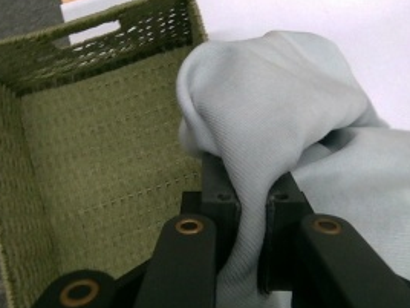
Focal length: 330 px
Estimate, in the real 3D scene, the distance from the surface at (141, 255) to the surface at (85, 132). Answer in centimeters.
18 centimeters.
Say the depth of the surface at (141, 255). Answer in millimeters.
425 millimeters.
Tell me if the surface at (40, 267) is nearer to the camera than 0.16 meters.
No.
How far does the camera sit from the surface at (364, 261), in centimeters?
6 centimeters.
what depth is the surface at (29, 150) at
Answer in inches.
17 inches.
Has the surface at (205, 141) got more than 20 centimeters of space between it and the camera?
No.
